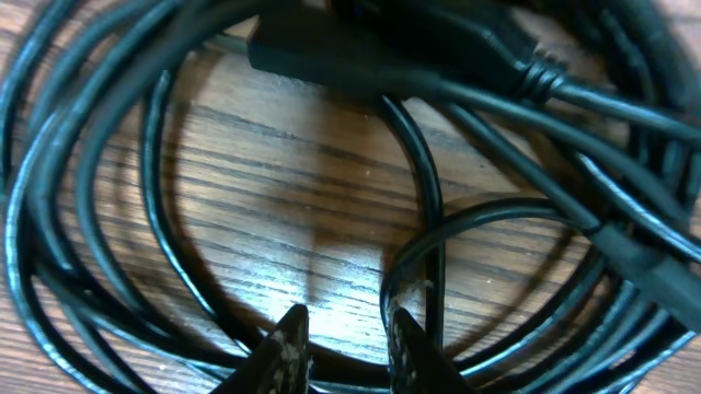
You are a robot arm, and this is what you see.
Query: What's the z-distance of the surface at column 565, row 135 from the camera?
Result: 7.3 cm
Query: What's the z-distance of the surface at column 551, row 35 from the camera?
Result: 7.9 cm
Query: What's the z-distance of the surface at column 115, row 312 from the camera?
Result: 10.4 cm
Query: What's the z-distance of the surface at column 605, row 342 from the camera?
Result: 9.8 cm
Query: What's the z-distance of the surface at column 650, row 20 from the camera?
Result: 7.1 cm
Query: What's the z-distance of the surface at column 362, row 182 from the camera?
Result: 9.2 cm
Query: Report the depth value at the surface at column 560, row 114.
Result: 8.4 cm
